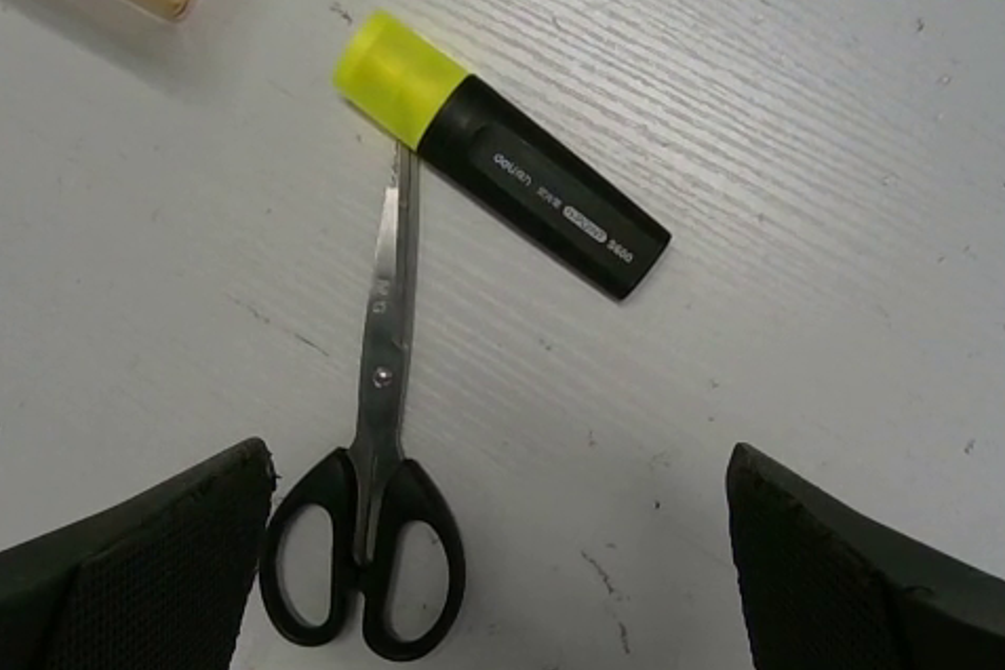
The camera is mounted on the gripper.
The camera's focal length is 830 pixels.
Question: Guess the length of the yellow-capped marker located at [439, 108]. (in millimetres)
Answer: 104 mm

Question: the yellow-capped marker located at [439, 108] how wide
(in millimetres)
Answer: 26 mm

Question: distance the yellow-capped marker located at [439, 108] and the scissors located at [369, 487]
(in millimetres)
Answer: 114 mm

